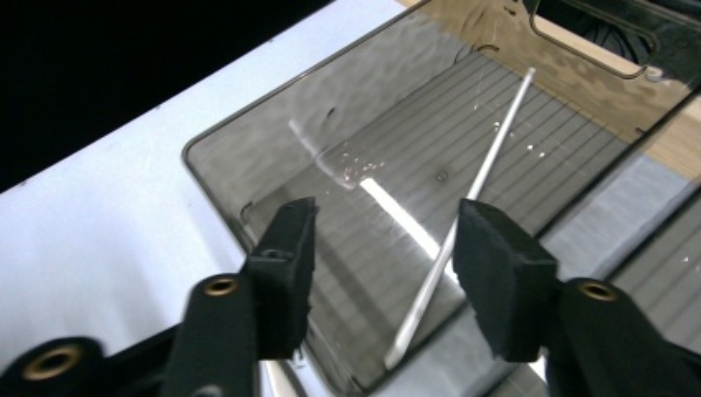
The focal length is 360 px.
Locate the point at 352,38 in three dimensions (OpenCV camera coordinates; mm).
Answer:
(3, -151, 340)

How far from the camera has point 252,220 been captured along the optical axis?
0.842 ft

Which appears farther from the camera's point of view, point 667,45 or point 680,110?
point 667,45

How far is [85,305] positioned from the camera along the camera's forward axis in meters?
0.25

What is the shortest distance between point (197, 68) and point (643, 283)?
420 millimetres

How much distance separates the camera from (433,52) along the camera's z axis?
10.90 inches

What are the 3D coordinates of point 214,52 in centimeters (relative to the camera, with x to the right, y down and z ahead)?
(-14.7, -15.8, 38.6)

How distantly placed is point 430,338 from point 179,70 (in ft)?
1.17

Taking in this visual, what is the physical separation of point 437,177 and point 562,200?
0.08 m

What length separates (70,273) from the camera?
260mm

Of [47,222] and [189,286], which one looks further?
[47,222]

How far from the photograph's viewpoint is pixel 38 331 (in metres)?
0.24

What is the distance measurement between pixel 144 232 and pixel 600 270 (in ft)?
1.00

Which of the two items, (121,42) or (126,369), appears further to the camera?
(121,42)

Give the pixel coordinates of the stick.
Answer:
(448, 248)

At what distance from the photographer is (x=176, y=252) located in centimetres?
25.6

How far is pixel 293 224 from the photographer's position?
8.6 centimetres

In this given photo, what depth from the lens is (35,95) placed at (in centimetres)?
32.8
